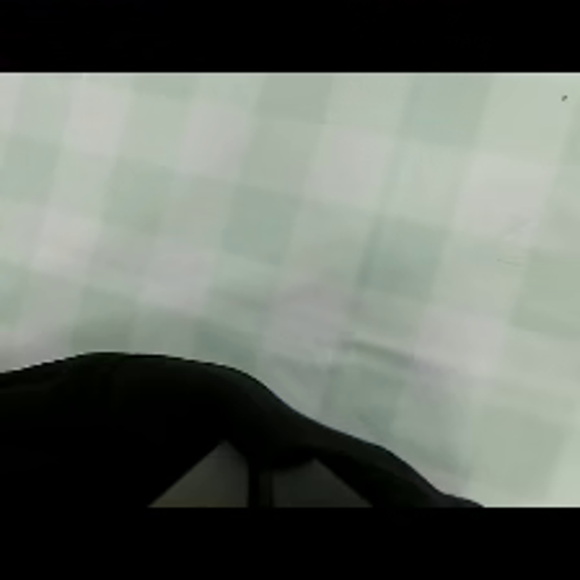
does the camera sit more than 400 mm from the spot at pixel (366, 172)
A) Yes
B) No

B) No

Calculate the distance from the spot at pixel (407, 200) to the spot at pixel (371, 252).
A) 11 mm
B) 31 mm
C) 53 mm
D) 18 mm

B) 31 mm

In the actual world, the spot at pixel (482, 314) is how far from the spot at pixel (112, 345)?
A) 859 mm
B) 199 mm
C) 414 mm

B) 199 mm

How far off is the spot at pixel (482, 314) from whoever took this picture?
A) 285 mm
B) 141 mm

A) 285 mm

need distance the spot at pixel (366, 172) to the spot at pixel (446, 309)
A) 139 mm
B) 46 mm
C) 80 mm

C) 80 mm

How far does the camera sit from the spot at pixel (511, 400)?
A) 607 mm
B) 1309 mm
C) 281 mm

C) 281 mm

